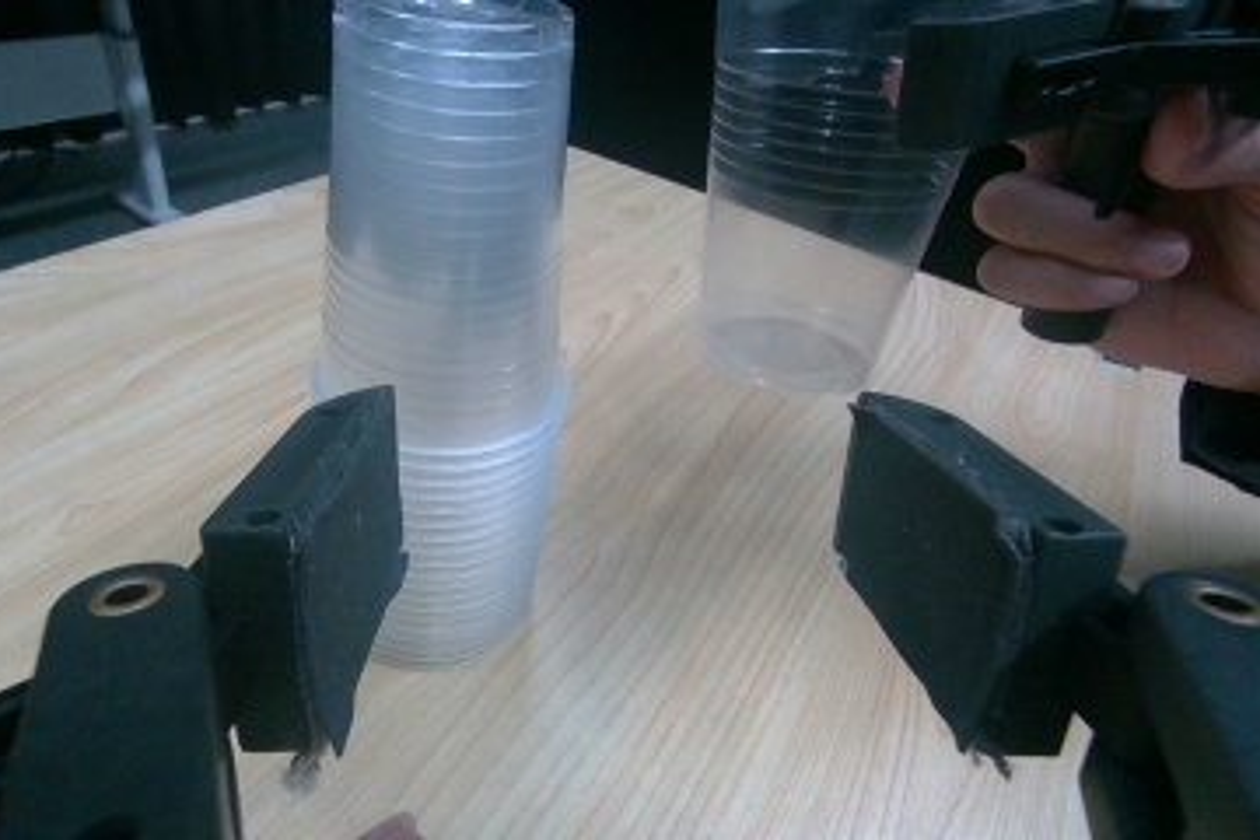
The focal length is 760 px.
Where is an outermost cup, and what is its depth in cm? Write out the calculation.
Location: (824, 201)
Edge pixels: (707, 187), (941, 201)
Size in the image = √((941 - 707)² + (201 - 187)²) = 234 px
True size ≈ 5.3 cm
Distance from the camera = focal length · true size / size in the image = 760 · 5.3 / 234 = 17.2 cm
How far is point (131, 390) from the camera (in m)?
0.33
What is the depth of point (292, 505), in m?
0.07
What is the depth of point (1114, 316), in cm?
23.4
